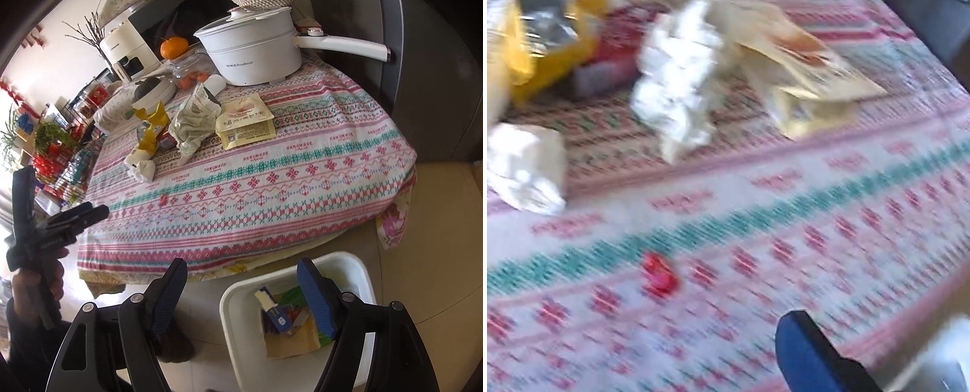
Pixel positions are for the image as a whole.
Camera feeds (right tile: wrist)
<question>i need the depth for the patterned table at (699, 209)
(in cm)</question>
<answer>~26.0 cm</answer>
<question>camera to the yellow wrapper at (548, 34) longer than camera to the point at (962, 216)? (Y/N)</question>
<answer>N</answer>
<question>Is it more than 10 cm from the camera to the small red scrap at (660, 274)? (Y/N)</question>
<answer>Y</answer>
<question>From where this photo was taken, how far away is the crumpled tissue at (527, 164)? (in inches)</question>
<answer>~7.6 in</answer>
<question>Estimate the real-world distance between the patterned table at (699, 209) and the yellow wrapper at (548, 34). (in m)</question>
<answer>~0.136 m</answer>
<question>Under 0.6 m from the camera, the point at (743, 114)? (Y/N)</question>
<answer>Y</answer>
